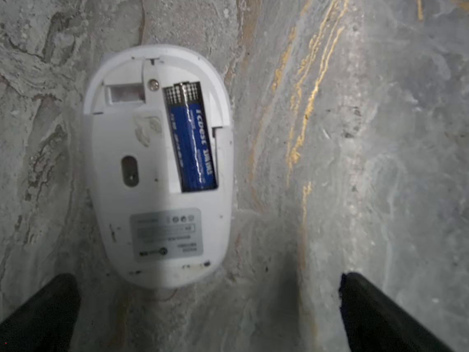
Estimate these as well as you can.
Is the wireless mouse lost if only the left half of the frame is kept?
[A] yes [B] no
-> [B] no
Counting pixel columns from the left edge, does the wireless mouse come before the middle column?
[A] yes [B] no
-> [A] yes
